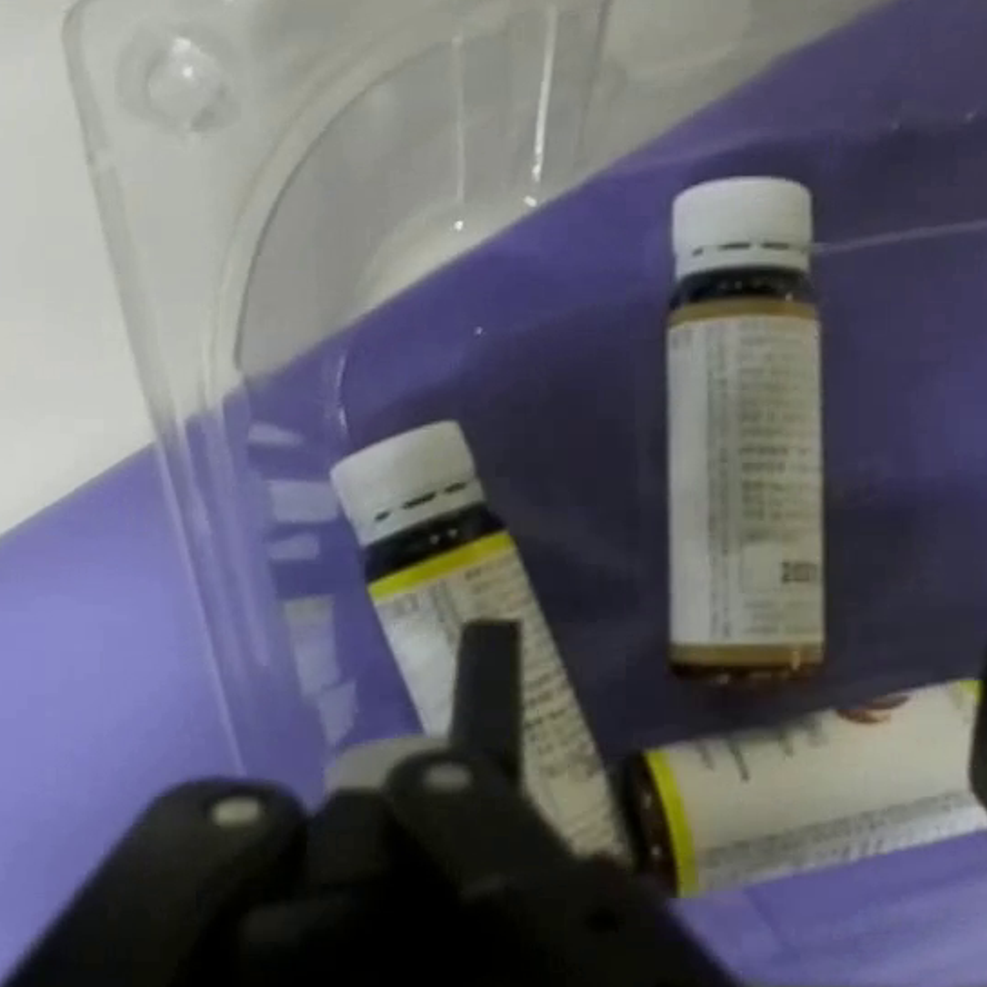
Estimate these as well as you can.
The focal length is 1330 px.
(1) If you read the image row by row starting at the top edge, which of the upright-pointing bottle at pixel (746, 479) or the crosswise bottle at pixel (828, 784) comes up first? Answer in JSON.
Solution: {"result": "the upright-pointing bottle"}
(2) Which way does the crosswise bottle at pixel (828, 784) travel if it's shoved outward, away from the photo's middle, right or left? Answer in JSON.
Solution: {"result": "right"}
